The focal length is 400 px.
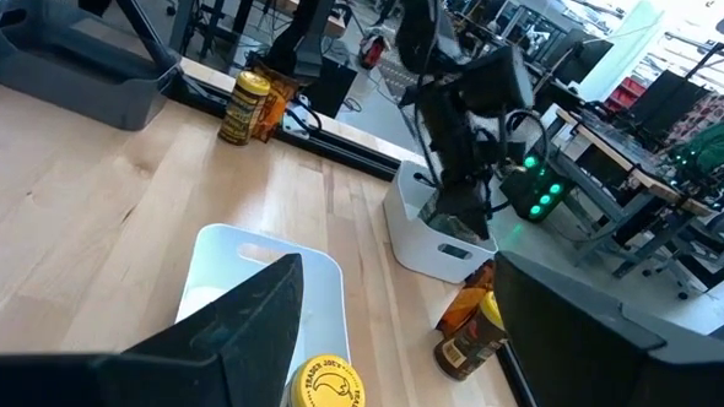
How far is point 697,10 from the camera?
3862 mm

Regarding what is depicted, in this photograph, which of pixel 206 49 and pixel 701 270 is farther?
pixel 701 270

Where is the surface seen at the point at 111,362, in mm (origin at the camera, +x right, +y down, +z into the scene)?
(-22, 14, 33)

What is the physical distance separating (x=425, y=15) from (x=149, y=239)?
0.408 metres

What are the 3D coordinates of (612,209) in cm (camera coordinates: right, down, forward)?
(195.2, 4.3, 311.5)

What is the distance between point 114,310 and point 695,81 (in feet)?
15.266

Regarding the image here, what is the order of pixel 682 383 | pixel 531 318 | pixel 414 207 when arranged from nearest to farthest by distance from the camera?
pixel 682 383 → pixel 531 318 → pixel 414 207

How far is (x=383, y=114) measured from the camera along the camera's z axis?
3749 mm

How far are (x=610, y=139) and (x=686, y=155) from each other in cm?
55.1

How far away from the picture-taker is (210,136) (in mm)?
616

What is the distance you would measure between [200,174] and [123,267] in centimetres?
19.1

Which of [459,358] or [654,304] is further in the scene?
[654,304]

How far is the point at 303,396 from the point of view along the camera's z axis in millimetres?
238

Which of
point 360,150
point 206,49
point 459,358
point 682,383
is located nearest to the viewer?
point 682,383

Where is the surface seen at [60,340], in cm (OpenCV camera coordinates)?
(-23.3, 10.6, 30.0)

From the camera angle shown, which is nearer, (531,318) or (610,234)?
(531,318)

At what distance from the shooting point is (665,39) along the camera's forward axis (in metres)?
3.963

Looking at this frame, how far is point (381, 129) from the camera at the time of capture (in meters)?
3.424

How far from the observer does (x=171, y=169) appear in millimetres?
511

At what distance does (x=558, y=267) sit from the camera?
3.048m

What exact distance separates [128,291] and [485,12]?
561.0 cm

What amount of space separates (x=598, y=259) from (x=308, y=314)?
3.798 meters

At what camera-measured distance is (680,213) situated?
321.8cm
